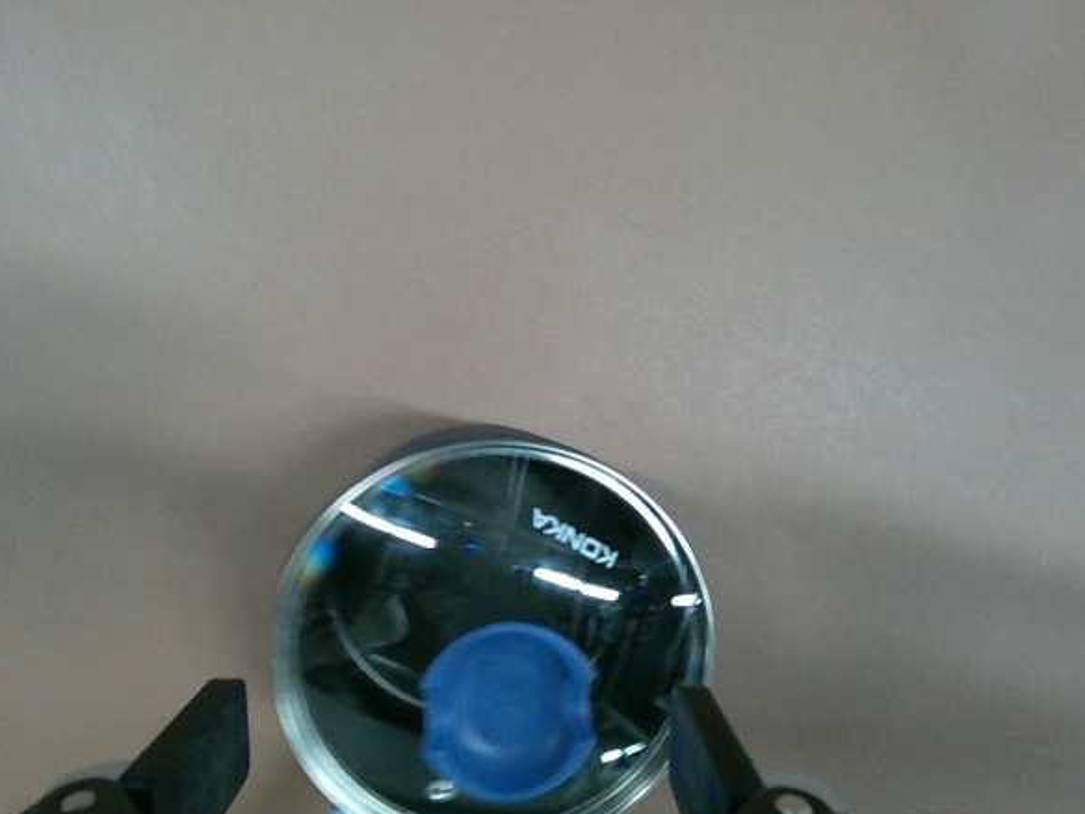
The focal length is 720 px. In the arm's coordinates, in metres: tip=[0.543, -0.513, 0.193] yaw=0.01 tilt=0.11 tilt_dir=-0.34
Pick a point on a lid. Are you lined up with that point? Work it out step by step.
Lid: at (482, 530)
Where the gripper would land: (447, 575)
Gap right in the picture ≈ 0.013 m
Gap up in the picture ≈ 0.018 m
Picture right, in the arm's axes = (cos(yaw), sin(yaw)) = (cos(0.01), sin(0.01)) = (1.000, 0.010)
Picture up, in the arm's axes = (-sin(yaw), cos(yaw)) = (-0.010, 1.000)
Move = gap right * picture right + gap up * picture up = 0.013 * (1.000, 0.010) + 0.018 * (-0.010, 1.000) = (0.013, 0.018) m
Goal = tip + move = (0.543, -0.513) + (0.013, 0.018) = (0.556, -0.495) m
Distance to move = sqrt(0.013^2 + 0.018^2) = 0.022 m
Lined up (within 0.02 m)? 0.022 >= 0.02, so no
